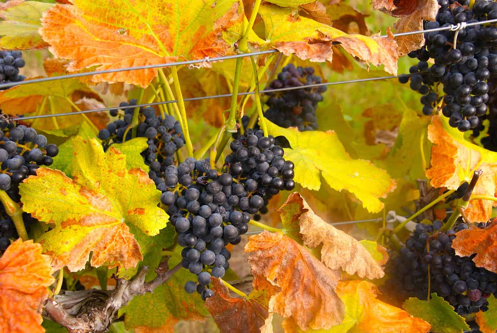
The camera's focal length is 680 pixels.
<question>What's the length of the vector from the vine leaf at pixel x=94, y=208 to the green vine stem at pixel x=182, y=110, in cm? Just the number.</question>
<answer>11.9</answer>
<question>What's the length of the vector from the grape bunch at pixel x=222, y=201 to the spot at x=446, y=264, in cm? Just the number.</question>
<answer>24.5</answer>
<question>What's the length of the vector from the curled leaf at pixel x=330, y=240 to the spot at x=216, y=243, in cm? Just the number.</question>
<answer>10.3</answer>
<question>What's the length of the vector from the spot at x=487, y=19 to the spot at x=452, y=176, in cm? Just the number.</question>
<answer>15.7</answer>
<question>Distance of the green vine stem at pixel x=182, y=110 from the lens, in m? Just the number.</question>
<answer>0.617</answer>
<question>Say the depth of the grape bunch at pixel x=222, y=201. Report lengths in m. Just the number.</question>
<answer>0.576</answer>
